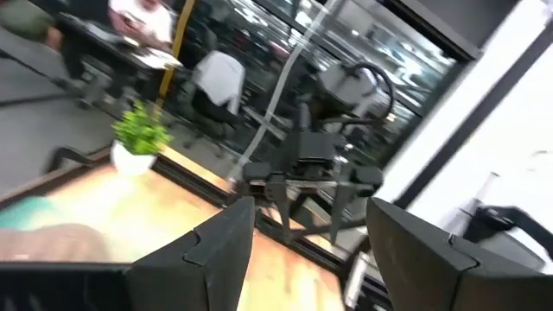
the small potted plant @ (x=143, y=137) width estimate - 0.16 m
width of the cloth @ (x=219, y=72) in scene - 0.62 m
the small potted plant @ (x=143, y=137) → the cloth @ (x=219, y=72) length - 2.86 m
